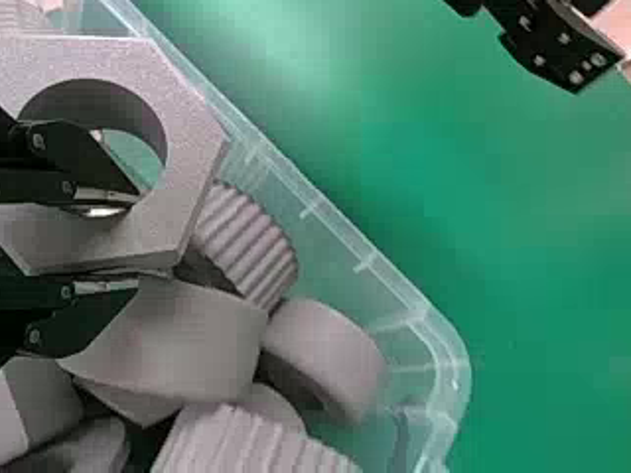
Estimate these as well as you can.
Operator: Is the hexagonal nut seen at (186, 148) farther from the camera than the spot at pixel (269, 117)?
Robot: No.
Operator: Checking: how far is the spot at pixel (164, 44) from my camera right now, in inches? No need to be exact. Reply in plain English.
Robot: The spot at pixel (164, 44) lies at roughly 9 in from the camera.
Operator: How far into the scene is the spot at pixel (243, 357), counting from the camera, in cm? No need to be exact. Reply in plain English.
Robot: From the lens, the spot at pixel (243, 357) is about 21 cm away.
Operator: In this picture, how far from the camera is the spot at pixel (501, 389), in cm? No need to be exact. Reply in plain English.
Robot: From the viewpoint of this photo, the spot at pixel (501, 389) is 45 cm away.
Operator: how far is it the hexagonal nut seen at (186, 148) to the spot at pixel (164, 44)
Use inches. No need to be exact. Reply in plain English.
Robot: The distance from the hexagonal nut seen at (186, 148) to the spot at pixel (164, 44) is 5 in.
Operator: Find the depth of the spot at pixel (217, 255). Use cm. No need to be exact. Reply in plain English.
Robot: The z-distance from the camera to the spot at pixel (217, 255) is 25 cm.
